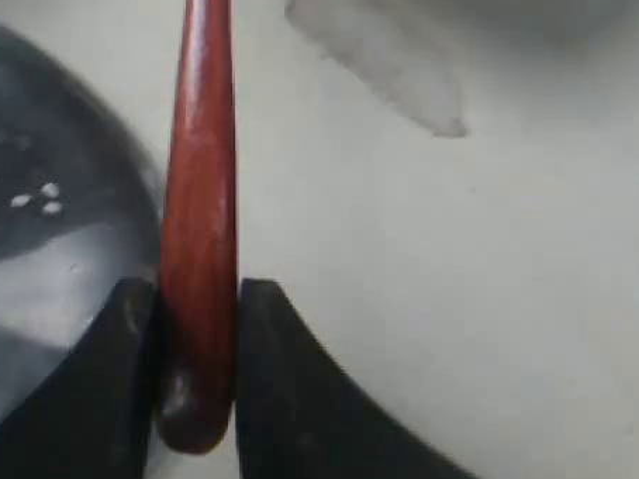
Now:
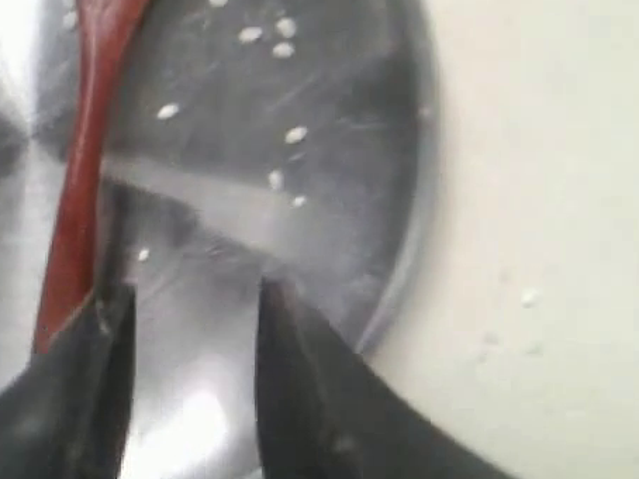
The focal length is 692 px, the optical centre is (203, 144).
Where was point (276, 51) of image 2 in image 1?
[46, 209]
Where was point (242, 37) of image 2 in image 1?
[14, 203]
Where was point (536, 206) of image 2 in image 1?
hidden
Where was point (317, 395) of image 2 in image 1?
on the gripper
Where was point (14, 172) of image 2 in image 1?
out of view
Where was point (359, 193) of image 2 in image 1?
hidden
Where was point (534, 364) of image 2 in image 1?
hidden
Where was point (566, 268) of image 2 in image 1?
hidden
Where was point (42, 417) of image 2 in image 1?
on the gripper
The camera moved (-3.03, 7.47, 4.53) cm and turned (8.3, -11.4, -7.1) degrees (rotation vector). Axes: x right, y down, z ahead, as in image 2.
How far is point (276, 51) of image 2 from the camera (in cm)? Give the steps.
Match in image 1: (46, 209)
Lens distortion: small
With the camera's turn undone = (46, 209) rotated by (-8.3, 11.4, 7.1) degrees = (171, 298)
Disparity in y = 298 - 51 = 247 px
Pixels from centre = 298 - 144 = 154 px
Depth = (focal length * move down - pixels from centre * move ahead) / disparity = (692 * 7.47 - 154 * 4.53) / 247 = (5169.24 - 697.62) / 247 = 4471.62 / 247 = 18.1 cm
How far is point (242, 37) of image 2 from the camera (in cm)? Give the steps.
Match in image 1: (14, 203)
Lens distortion: small
With the camera's turn undone = (14, 203) rotated by (-8.3, 11.4, 7.1) degrees = (142, 287)
Disparity in y = 287 - 37 = 250 px
Pixels from centre = 287 - 144 = 143 px
Depth = (focal length * move down - pixels from centre * move ahead) / disparity = (692 * 7.47 - 143 * 4.53) / 250 = (5169.24 - 647.79) / 250 = 4521.45 / 250 = 18.1 cm
